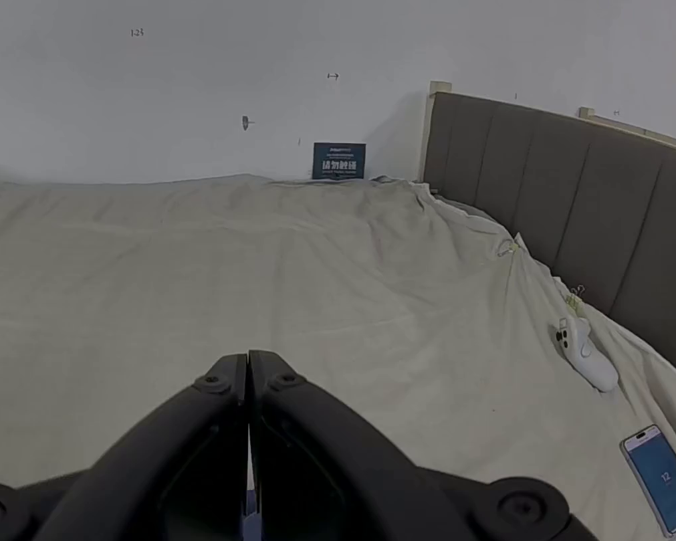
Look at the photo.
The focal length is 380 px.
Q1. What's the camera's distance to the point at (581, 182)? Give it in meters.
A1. roughly 0.581 m

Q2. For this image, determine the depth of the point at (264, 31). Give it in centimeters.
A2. roughly 93.2 cm

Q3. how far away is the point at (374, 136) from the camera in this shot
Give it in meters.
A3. roughly 1.182 m

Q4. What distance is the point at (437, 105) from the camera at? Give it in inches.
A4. roughly 41.5 in

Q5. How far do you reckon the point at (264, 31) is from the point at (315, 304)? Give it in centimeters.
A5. roughly 84.1 cm

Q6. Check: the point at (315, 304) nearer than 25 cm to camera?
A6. no

